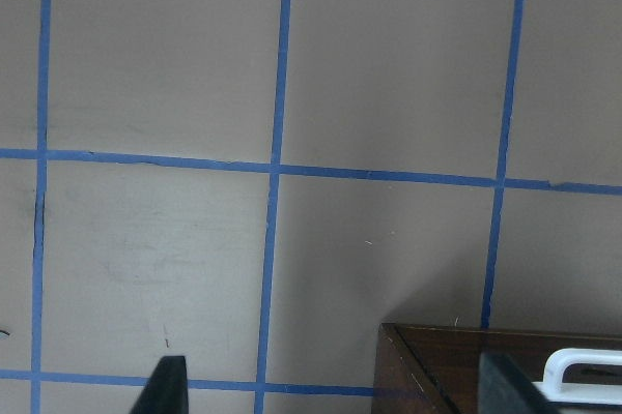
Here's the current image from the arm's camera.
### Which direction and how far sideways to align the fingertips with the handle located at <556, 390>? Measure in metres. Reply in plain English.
It comes to 0.185 m to the right.

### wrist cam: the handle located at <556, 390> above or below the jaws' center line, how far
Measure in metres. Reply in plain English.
Move 0.111 m down.

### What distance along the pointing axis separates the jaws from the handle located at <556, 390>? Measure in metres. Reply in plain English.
It's 0.187 m.

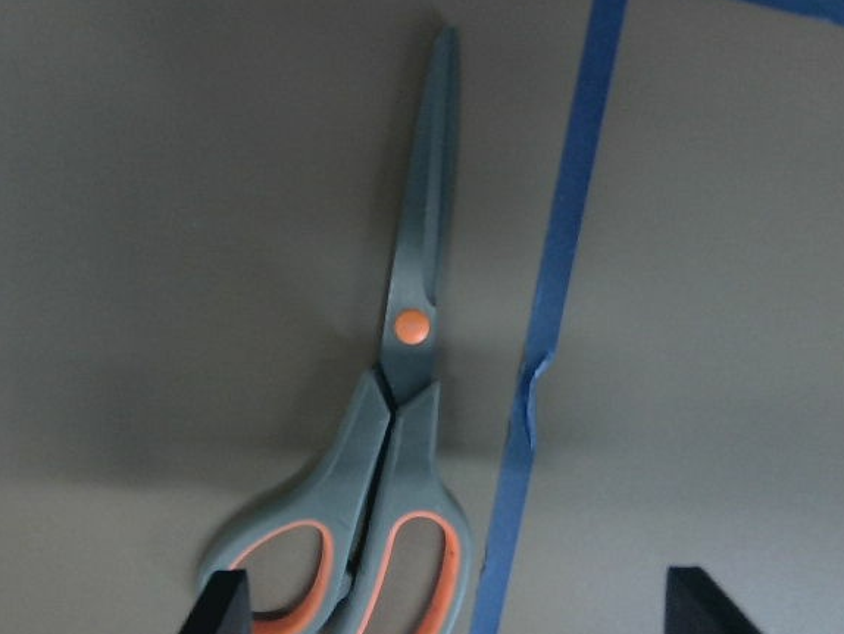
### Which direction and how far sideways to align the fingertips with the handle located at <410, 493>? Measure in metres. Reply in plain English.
It comes to 0.009 m to the left.

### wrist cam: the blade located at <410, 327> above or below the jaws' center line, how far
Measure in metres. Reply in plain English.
Move 0.057 m up.

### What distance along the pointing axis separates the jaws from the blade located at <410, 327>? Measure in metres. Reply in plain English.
It's 0.041 m.

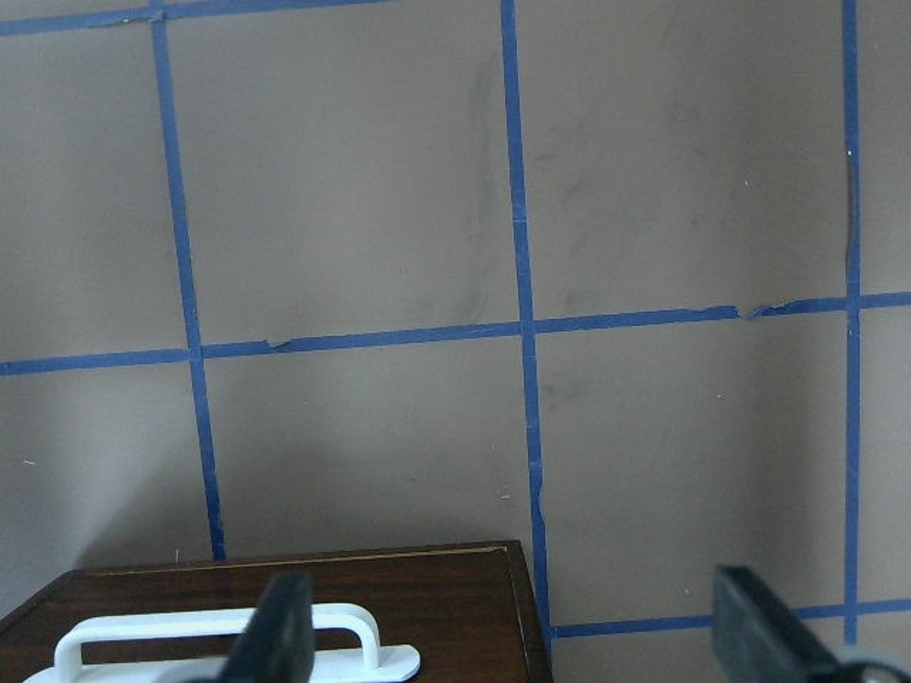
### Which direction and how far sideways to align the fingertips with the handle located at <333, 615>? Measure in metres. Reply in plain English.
It comes to 0.076 m to the left.

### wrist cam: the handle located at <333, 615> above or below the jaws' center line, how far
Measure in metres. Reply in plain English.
Move 0.096 m down.

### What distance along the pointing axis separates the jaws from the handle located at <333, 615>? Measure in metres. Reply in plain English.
It's 0.167 m.

